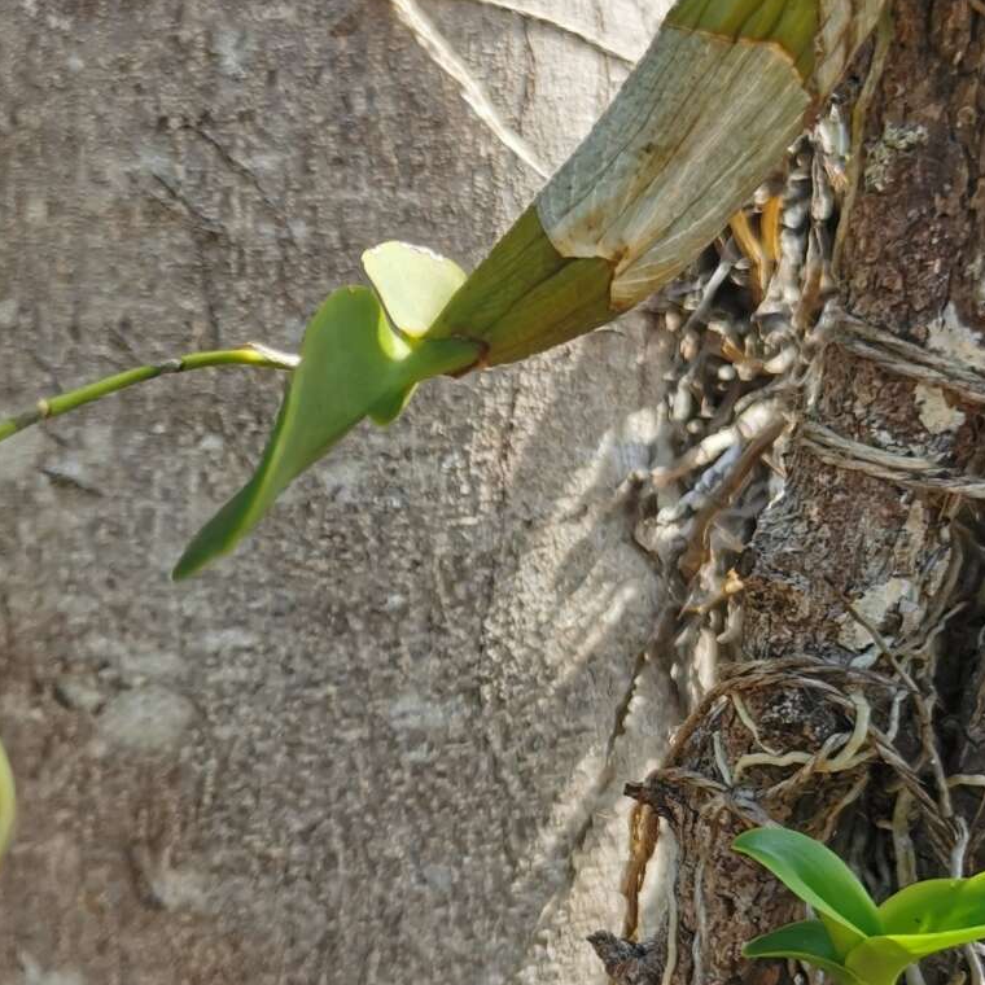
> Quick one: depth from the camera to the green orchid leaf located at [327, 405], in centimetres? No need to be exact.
The depth is 38 cm.
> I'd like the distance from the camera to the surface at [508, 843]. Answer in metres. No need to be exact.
I'd say 0.57 m.
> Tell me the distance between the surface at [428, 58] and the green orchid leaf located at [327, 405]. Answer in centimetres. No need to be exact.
The distance is about 19 cm.
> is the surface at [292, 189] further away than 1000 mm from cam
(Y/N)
N
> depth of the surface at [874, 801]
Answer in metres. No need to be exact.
The surface at [874, 801] sits about 0.44 m away.
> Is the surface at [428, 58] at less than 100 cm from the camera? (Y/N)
Y
